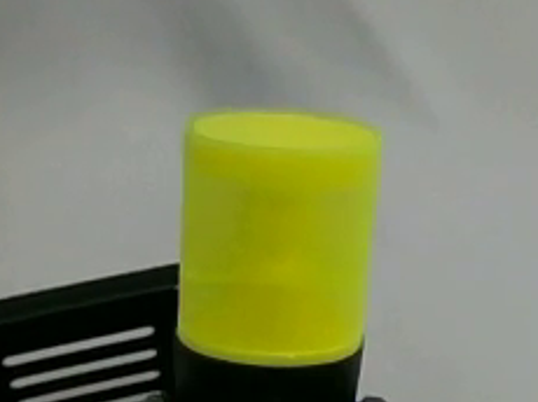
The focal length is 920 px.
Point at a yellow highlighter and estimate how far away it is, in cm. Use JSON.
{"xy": [281, 185], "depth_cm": 11.8}
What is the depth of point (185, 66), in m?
0.593
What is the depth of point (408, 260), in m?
0.490
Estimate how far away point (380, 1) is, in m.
0.651
